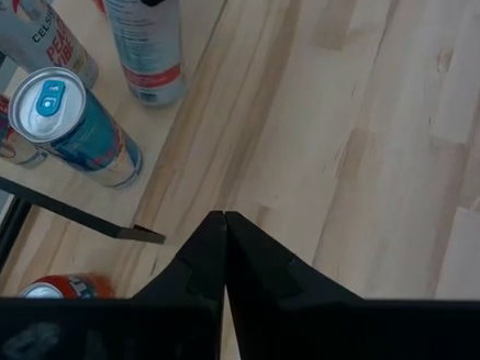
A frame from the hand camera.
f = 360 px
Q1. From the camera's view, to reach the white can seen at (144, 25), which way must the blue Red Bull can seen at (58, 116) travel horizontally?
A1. right

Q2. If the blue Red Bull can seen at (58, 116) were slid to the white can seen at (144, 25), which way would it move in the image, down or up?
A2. up

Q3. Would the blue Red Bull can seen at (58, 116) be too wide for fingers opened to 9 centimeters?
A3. no

